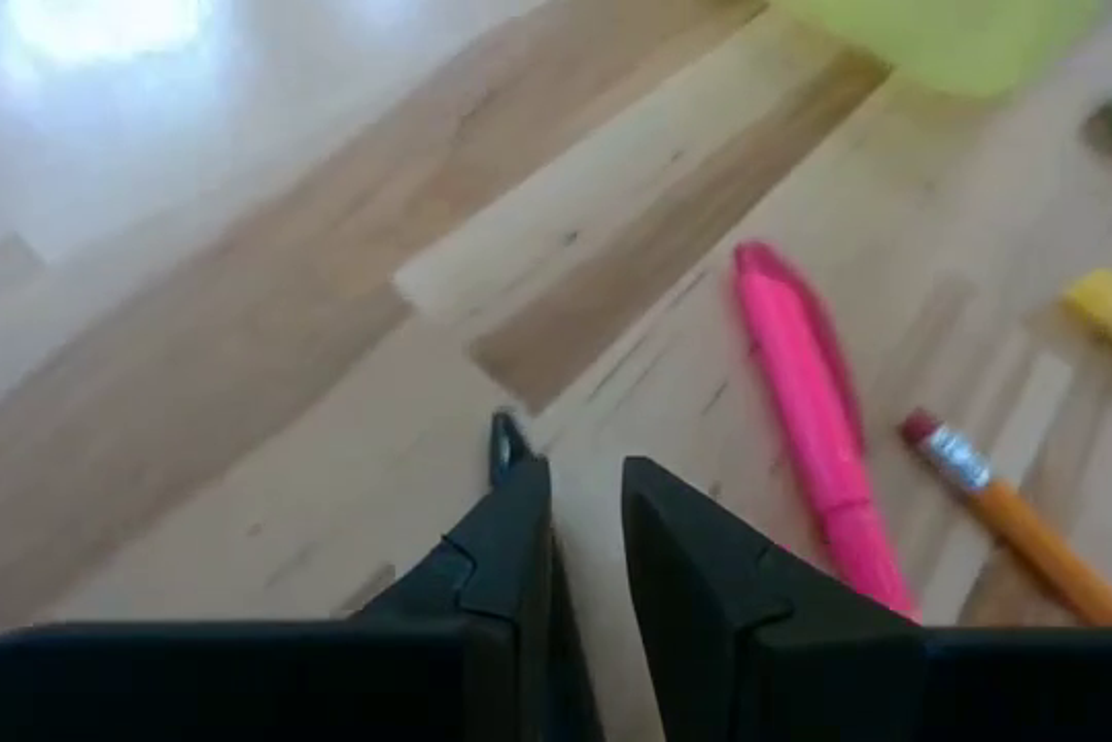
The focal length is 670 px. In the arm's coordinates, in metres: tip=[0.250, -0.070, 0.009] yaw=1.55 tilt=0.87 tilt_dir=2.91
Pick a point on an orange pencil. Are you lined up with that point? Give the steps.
Orange pencil: pixel (1012, 514)
Spot straight below the gripper: (563, 523)
Offset right in the image ~ 0.096 m
Offset up in the image ~ 0.006 m
Image right, in the arm's axes = (cos(yaw), sin(yaw)) = (cos(1.55), sin(1.55)) = (0.021, 1.000)
Image up, in the arm's axes = (-sin(yaw), cos(yaw)) = (-1.000, 0.021)
Move = offset right * image right + offset up * image up = 0.096 * (0.021, 1.000) + 0.006 * (-1.000, 0.021) = (-0.004, 0.096) m
Goal = tip + move = (0.250, -0.070) + (-0.004, 0.096) = (0.246, 0.026) m
Distance to move = sqrt((-0.004)**2 + 0.096**2) = 0.096 m
Lined up (within 0.02 m)? 0.096 >= 0.02, so no
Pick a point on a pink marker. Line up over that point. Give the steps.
Pink marker: pixel (806, 402)
Spot straight below the gripper: (563, 523)
Offset right in the image ~ 0.049 m
Offset up in the image ~ 0.025 m
Image right, in the arm's axes = (cos(yaw), sin(yaw)) = (cos(1.55), sin(1.55)) = (0.021, 1.000)
Image up, in the arm's axes = (-sin(yaw), cos(yaw)) = (-1.000, 0.021)
Move = offset right * image right + offset up * image up = 0.049 * (0.021, 1.000) + 0.025 * (-1.000, 0.021) = (-0.024, 0.050) m
Goal = tip + move = (0.250, -0.070) + (-0.024, 0.050) = (0.226, -0.020) m
Distance to move = sqrt((-0.024)**2 + 0.050**2) = 0.055 m
Already lined up (within 0.02 m)? 0.055 >= 0.02, so no
